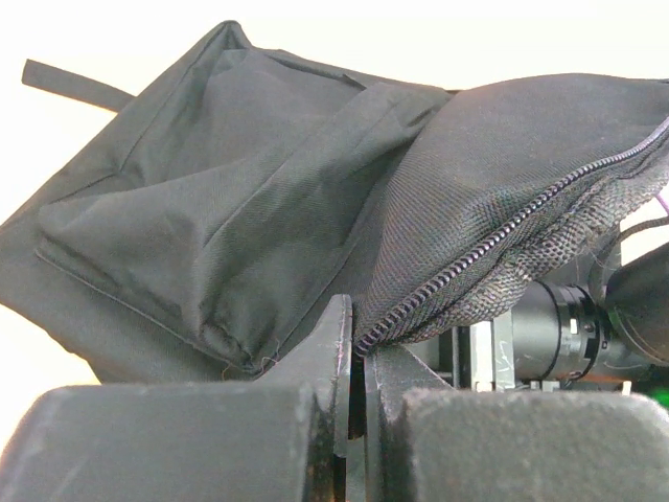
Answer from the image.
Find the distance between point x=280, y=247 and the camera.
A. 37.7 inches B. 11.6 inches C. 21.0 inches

B

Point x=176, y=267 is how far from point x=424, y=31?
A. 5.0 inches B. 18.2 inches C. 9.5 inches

B

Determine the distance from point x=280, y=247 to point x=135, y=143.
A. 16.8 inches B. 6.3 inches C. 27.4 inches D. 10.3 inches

B

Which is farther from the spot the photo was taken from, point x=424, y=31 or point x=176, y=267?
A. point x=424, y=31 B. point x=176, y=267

A

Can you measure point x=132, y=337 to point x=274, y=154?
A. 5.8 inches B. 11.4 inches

A

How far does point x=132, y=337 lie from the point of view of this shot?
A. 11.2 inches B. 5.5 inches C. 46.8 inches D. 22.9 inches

A

